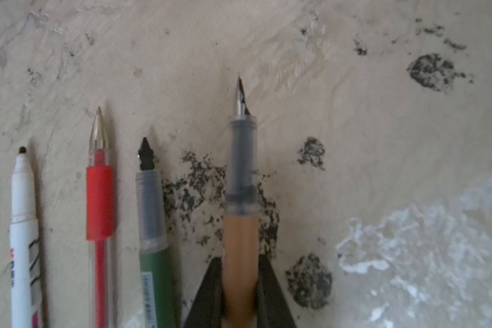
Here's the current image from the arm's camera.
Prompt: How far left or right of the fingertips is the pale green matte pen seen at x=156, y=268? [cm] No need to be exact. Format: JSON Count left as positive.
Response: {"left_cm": 3}

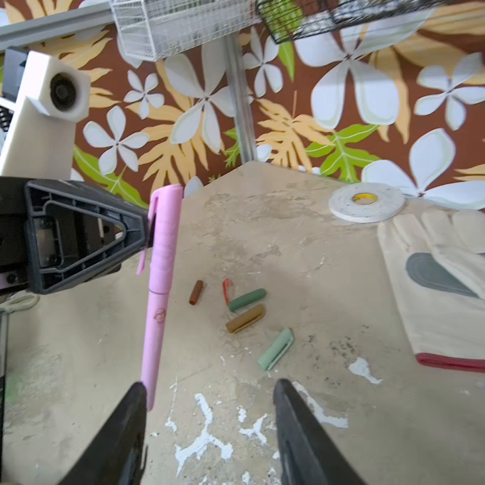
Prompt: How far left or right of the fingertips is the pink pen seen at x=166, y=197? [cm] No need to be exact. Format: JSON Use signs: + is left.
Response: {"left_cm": 2}

